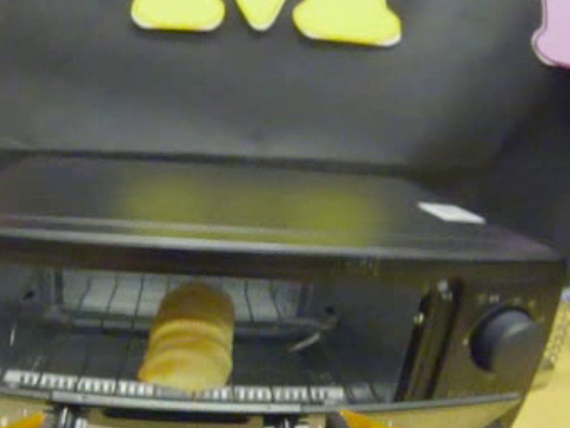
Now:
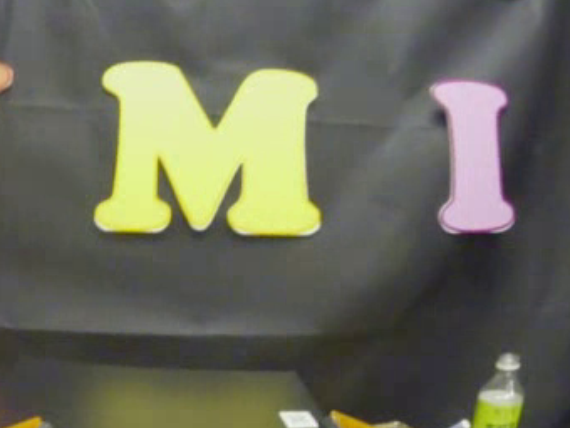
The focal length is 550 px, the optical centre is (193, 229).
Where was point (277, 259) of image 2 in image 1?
[352, 71]
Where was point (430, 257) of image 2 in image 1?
[523, 90]
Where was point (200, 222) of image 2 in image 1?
[260, 20]
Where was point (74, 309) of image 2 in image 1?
[102, 124]
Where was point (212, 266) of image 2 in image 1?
[274, 74]
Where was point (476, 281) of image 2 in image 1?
[569, 129]
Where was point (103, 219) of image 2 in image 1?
[141, 13]
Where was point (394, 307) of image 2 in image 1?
[487, 143]
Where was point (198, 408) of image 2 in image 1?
[297, 193]
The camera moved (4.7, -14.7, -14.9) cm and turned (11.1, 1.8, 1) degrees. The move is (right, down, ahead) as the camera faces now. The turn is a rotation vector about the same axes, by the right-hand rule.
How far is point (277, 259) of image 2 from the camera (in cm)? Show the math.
Match in image 1: (352, 71)
Lens distortion: too large to triangulate
Depth ~ 81.0 cm
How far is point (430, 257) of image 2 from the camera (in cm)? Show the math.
Match in image 1: (523, 90)
Lens distortion: too large to triangulate
Depth ~ 81.4 cm
